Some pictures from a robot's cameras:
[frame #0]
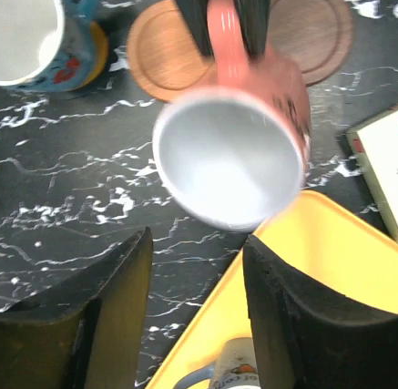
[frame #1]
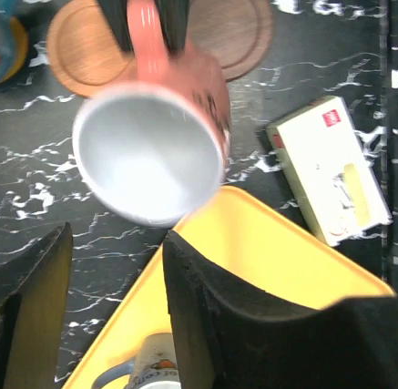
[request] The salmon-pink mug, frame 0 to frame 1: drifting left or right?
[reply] left
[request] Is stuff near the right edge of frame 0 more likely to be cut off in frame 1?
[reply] no
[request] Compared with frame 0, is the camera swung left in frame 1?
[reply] no
